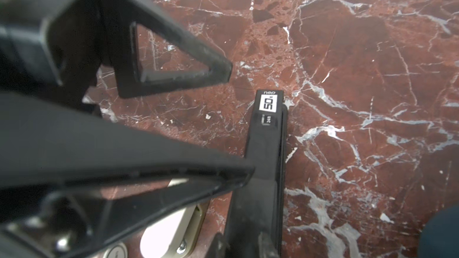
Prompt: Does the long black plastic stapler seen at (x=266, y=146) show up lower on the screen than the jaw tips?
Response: no

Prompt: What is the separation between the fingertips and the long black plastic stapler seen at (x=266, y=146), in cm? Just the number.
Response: 6.0

